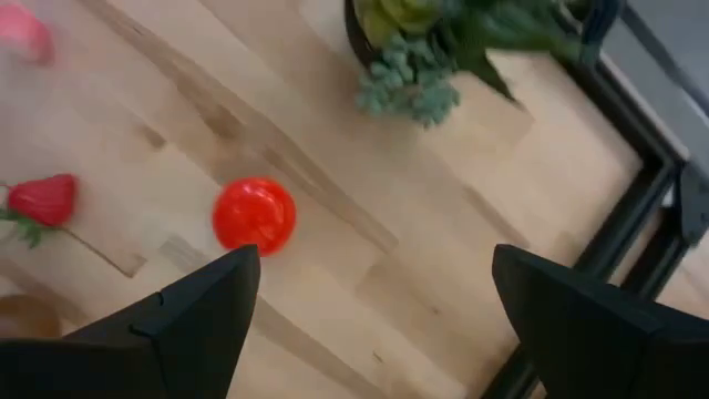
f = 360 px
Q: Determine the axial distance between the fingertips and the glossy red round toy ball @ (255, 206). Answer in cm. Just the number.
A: 11.4
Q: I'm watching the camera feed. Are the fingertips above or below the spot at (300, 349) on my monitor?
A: above
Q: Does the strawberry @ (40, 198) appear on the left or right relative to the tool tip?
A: left
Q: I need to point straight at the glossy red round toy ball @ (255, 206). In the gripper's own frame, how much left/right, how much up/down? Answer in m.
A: left: 0.072, down: 0.028
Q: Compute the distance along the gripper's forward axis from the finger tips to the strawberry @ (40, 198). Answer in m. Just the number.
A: 0.102
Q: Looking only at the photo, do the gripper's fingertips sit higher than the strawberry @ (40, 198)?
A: no
